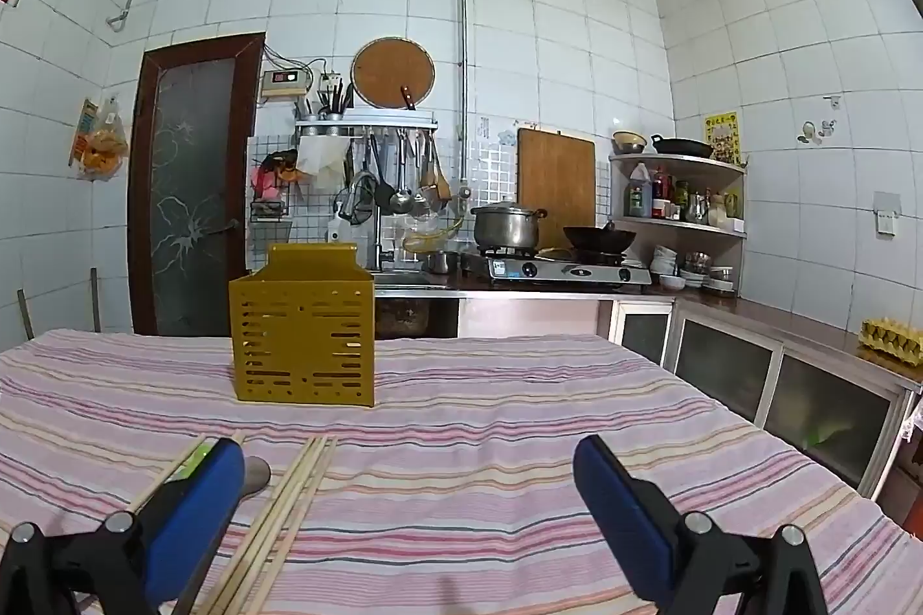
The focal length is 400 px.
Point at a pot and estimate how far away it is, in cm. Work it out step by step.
Pixel: (503, 224)
Edge pixels: (475, 224), (538, 226)
Size in pixels = sqrt((538 - 475)**2 + (226 - 224)**2) = 63 px
True size ~ 23.0 cm
Depth = focal length * true size / size in pixels = 400 * 23.0 / 63 = 146.0 cm
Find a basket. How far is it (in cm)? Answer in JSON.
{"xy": [302, 315], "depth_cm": 38.8}
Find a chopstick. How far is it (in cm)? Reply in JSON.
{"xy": [252, 614], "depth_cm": 14.8}
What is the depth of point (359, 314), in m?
0.392
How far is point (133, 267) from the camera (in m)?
1.578
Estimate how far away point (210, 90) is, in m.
1.445
